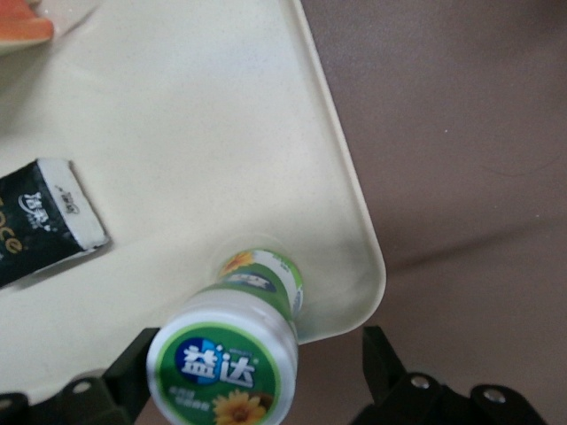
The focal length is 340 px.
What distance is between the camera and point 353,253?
19.1 centimetres

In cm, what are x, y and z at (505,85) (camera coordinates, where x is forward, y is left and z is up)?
(17.0, -11.0, 6.4)

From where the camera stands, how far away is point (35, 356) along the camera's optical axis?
22.7 centimetres

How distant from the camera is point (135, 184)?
198mm

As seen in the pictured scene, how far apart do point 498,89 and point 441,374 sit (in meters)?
0.16

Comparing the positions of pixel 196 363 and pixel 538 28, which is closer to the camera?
pixel 196 363

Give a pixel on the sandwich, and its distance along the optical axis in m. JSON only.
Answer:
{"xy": [22, 22], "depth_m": 0.172}

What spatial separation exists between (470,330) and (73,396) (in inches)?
7.57

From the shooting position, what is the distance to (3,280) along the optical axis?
0.615ft

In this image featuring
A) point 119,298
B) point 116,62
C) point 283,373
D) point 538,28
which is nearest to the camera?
point 283,373

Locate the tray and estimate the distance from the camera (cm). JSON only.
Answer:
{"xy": [221, 133], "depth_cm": 18.8}

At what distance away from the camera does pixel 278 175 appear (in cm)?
18.8

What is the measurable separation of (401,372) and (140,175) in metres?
0.17

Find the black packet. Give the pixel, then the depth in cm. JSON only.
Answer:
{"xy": [39, 221], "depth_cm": 17.8}

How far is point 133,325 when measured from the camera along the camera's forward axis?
214 millimetres

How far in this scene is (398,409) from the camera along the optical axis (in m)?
0.08

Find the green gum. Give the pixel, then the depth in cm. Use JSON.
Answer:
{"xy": [232, 350], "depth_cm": 11.7}

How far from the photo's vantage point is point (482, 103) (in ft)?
0.56

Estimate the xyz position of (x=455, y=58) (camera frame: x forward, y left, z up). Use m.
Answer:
(0.170, -0.085, 0.078)

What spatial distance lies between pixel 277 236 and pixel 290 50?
0.328ft
